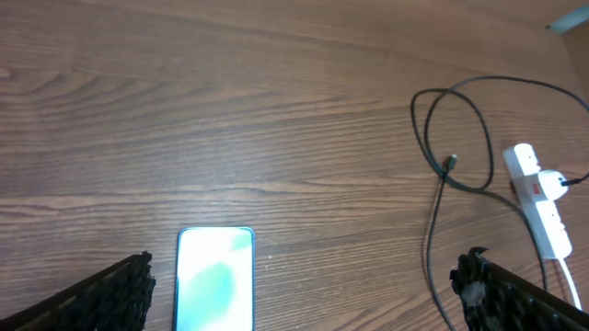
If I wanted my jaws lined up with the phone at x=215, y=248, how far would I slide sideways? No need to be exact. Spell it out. left three inches
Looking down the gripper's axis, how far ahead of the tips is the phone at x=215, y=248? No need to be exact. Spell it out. seven inches
